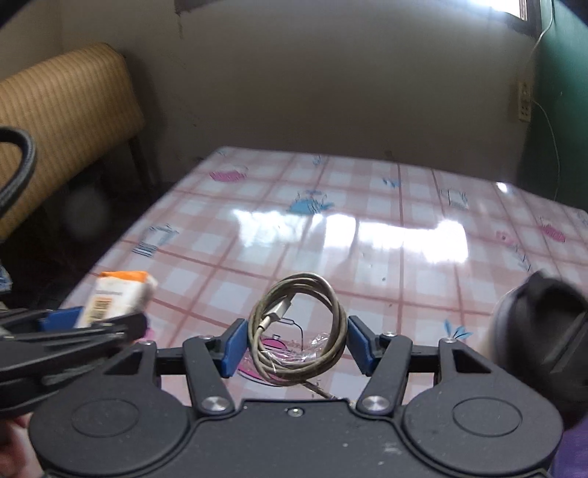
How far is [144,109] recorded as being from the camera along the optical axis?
0.938m

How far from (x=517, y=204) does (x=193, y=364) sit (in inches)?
20.68

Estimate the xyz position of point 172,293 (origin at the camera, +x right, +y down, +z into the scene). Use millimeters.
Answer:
(-127, 36, 260)

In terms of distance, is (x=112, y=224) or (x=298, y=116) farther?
(x=112, y=224)

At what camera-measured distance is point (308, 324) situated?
0.234 meters

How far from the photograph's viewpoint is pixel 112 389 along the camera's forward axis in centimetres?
5.3

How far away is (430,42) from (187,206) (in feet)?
3.080

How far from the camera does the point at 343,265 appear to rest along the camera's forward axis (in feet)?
0.922

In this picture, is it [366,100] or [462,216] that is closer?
[462,216]

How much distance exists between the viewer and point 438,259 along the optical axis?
0.919ft

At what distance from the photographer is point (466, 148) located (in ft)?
2.829

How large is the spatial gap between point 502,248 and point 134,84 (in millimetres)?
1350

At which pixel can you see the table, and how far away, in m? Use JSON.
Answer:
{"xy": [331, 228], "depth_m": 0.325}

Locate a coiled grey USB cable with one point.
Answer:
(298,331)

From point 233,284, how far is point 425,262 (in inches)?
8.09

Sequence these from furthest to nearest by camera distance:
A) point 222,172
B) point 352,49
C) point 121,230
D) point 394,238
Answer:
point 121,230
point 352,49
point 222,172
point 394,238

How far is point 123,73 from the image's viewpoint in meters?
0.662

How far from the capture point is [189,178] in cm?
44.1

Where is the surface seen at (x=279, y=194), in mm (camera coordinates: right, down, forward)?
(-24, -92, 387)
